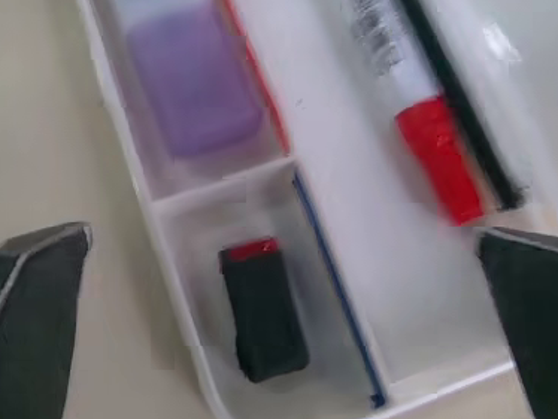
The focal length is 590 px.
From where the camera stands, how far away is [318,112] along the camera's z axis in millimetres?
158

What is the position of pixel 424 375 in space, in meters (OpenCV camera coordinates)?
(0.033, 0.038, 0.140)

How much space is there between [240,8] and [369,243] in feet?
0.25

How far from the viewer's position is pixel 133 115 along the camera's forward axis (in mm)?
154

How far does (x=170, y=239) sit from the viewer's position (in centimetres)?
14.8

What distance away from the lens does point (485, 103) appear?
15.1cm

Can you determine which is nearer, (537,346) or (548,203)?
(537,346)

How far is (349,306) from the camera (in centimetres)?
14.2

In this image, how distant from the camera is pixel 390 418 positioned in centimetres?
13.9

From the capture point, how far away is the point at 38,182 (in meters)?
0.15

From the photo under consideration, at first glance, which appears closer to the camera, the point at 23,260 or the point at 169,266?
the point at 23,260

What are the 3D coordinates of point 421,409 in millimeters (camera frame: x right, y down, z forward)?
(33, 46, 140)

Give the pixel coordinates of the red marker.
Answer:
(373, 17)

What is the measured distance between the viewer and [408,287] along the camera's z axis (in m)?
0.15

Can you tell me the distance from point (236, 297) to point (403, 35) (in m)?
0.08

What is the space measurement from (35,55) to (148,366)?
3.53 inches

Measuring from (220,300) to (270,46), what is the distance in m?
0.07

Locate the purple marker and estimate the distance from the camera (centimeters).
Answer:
(164, 17), 15.3 centimeters
